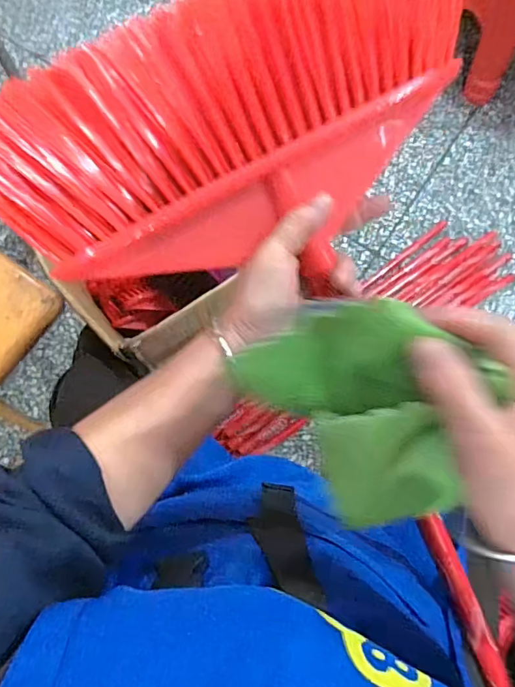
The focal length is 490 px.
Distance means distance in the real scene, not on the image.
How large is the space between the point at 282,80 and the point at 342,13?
58mm

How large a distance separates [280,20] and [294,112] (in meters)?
0.051

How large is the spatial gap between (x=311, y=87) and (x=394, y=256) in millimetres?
944

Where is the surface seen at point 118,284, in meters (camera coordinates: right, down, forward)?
(-0.277, -0.115, 0.956)

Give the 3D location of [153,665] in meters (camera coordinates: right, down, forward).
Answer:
(-0.042, 0.130, 0.192)

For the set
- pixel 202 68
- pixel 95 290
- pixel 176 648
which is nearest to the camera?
pixel 176 648

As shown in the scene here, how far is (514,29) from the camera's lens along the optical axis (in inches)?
47.34

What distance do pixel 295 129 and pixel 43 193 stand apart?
162 millimetres

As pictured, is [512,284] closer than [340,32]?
No

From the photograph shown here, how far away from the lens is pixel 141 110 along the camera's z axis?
0.288 m

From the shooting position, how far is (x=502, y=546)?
9.62 inches

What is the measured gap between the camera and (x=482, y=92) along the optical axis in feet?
4.334

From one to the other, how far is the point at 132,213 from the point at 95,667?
0.231 meters

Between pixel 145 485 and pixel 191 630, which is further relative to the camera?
pixel 145 485

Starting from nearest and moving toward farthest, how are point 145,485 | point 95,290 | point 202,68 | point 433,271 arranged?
1. point 202,68
2. point 145,485
3. point 95,290
4. point 433,271

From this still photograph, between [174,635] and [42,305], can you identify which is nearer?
[174,635]

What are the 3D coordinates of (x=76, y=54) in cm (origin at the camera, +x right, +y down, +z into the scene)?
(-10.0, -15.9, 26.9)

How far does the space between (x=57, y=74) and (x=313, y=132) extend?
159 millimetres

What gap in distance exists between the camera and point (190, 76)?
0.289 metres

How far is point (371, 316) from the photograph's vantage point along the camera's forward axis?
0.841 ft

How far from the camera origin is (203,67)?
11.39 inches

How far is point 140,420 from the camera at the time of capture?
0.315 meters

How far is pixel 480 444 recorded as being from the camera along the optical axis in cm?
23.4
